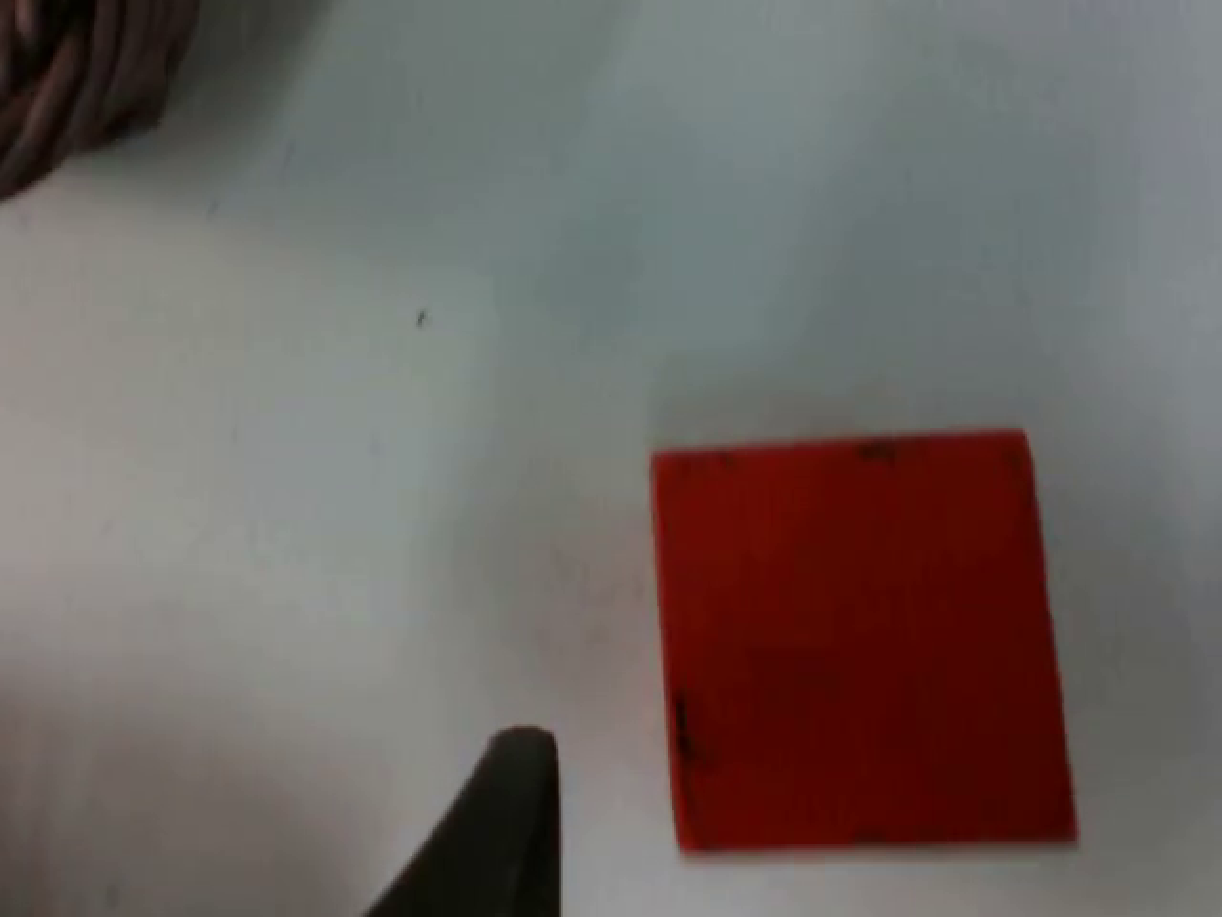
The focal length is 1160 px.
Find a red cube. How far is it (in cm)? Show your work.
Position in the image: (863, 688)
Endpoints: (850, 441), (876, 844)
Apparent size = sqrt((876 - 850)**2 + (844 - 441)**2) = 404 px
True size ~ 5.1 cm
Depth = focal length * true size / apparent size = 1160 * 5.1 / 404 = 14.6 cm
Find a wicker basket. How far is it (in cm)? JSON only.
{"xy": [86, 65], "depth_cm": 14.8}
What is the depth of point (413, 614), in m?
0.203
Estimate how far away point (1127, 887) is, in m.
0.192
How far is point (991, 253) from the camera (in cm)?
20.6
